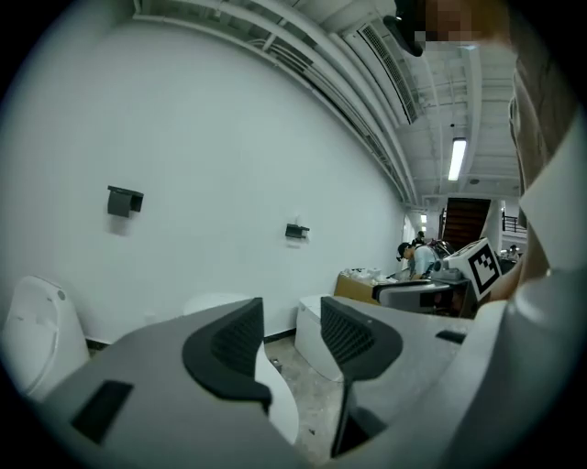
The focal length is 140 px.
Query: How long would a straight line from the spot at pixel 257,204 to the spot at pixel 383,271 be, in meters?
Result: They're about 3.286 m apart.
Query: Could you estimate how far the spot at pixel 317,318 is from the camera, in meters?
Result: Around 0.916 m.
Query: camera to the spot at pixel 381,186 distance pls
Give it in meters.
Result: It's roughly 2.345 m from the lens.
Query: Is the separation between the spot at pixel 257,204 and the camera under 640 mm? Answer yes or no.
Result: No
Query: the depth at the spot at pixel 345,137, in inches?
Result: I'd estimate 60.2 in.
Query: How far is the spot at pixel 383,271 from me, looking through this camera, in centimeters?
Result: 284.9 cm.
